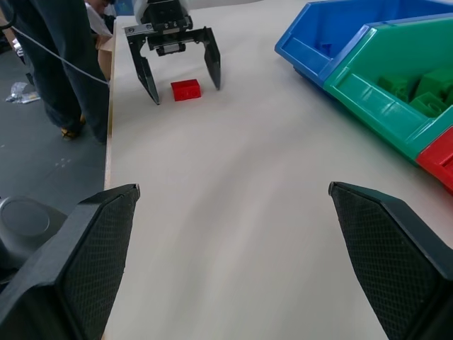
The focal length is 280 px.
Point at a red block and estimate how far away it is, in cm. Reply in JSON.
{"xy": [186, 90], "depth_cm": 33.7}
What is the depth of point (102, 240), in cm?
7.1
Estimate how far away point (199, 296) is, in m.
0.168
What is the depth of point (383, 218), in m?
0.071
